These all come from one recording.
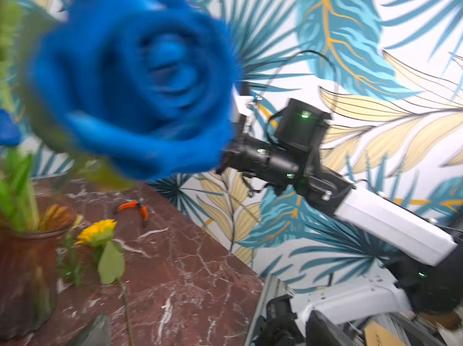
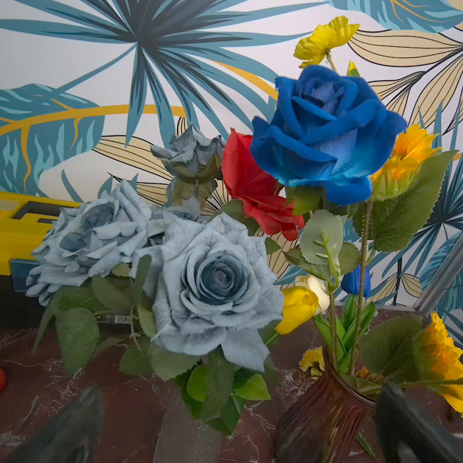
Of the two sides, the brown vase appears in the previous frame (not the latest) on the left.
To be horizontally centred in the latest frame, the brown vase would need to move left.
